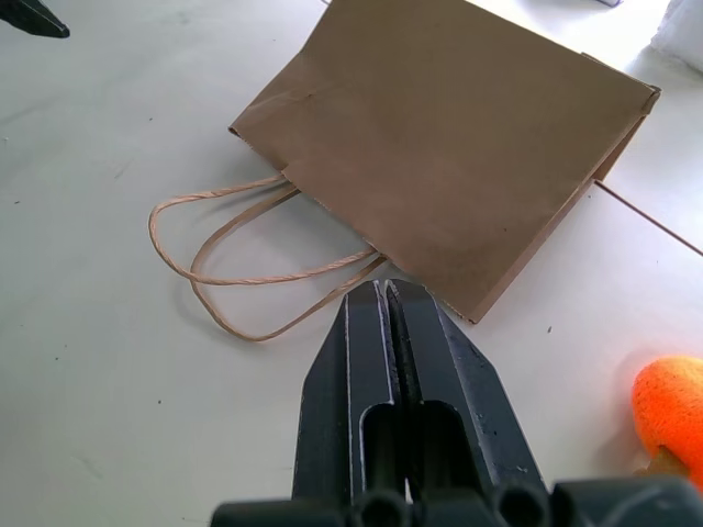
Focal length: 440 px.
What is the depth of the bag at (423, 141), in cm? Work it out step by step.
Actual size ~ 14.5 cm
Opposite edges: (356, 229), (515, 24)
Size in the image = sqrt((515 - 356)**2 + (229 - 24)**2) = 259 px
Distance = focal length * actual size / size in the image = 440 * 14.5 / 259 = 24.6 cm
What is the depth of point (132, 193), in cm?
27.6
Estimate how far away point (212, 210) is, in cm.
27.1
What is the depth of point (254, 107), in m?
0.29
